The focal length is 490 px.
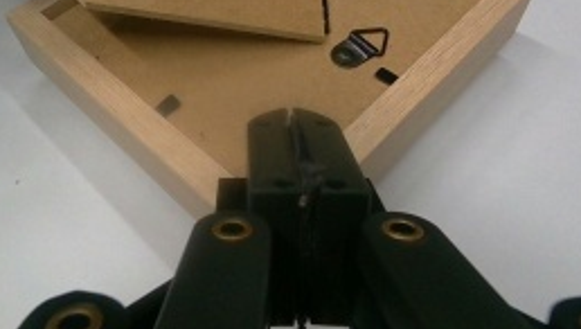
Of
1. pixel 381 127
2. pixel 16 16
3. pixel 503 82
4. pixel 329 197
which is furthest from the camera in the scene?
pixel 503 82

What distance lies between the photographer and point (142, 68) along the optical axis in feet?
0.45

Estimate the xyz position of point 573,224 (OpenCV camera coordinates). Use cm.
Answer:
(7.7, 1.6, 14.3)

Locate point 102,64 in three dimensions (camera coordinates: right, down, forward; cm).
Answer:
(-5.6, -3.0, 13.9)

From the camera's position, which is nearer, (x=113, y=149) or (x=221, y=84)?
(x=221, y=84)

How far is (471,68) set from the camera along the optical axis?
0.500 ft

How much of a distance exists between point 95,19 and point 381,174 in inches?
3.98

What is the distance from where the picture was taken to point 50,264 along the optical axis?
13.5 cm

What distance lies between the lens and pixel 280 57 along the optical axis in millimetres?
141

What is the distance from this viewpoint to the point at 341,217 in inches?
2.97

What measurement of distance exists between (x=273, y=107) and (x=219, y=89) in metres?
0.02

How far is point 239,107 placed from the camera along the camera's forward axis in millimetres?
131

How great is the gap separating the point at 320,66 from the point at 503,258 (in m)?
0.07

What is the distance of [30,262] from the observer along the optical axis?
0.14 meters

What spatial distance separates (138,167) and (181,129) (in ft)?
0.11

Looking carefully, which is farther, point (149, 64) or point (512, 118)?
point (512, 118)

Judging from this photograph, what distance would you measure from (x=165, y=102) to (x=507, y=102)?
0.363 feet

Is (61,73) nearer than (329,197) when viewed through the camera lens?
No

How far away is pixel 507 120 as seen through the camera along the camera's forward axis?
162mm

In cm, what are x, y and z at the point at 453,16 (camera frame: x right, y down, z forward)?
(4.9, -4.4, 14.9)

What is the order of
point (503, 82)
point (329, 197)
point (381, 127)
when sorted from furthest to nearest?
point (503, 82), point (381, 127), point (329, 197)

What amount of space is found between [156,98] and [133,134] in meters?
0.01

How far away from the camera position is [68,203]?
0.476ft
